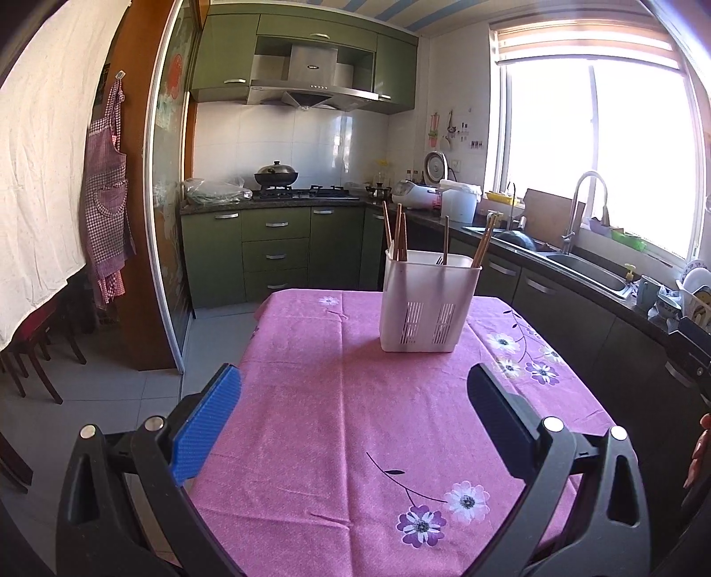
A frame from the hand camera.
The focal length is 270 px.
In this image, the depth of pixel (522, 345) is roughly 469mm.
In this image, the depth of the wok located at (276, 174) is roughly 1708mm.
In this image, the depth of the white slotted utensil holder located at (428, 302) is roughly 398mm.
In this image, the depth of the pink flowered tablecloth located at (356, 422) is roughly 304mm.
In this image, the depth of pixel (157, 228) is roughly 1038mm.
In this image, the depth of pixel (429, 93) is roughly 1761mm.
